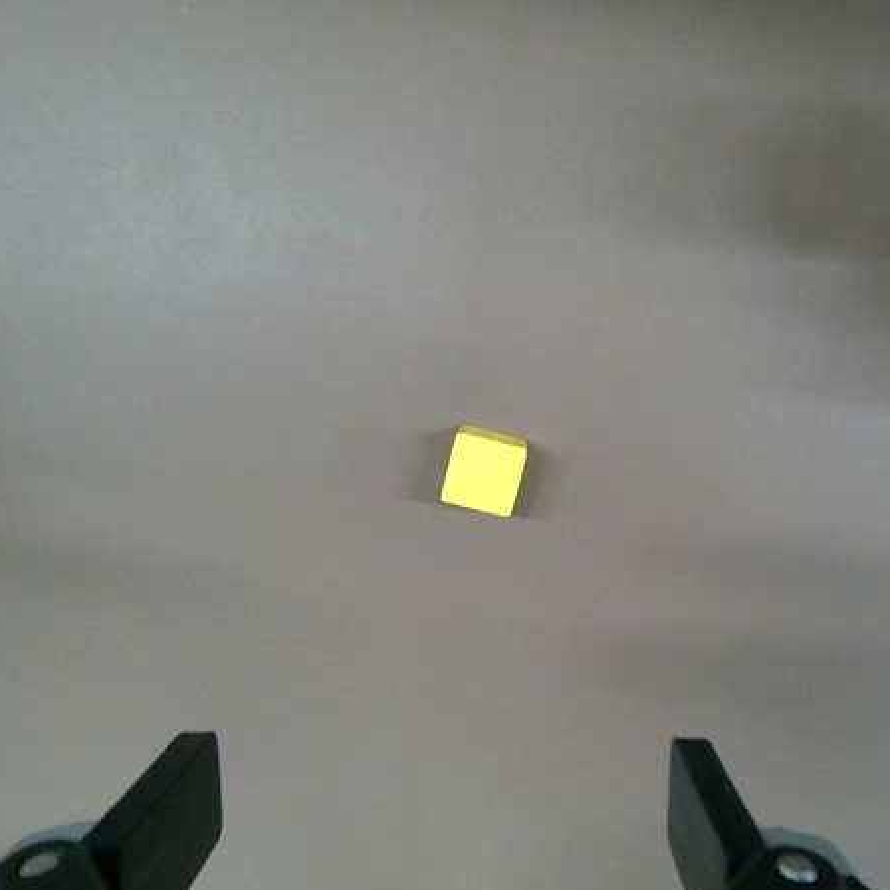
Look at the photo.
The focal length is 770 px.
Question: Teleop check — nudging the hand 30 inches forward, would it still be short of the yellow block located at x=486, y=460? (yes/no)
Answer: No

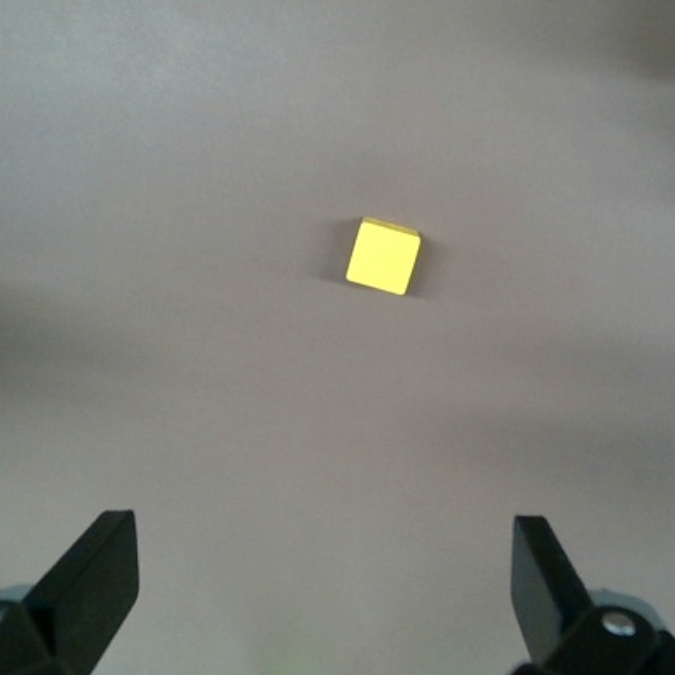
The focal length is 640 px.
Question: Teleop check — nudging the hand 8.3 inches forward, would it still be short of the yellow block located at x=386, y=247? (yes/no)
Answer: Yes

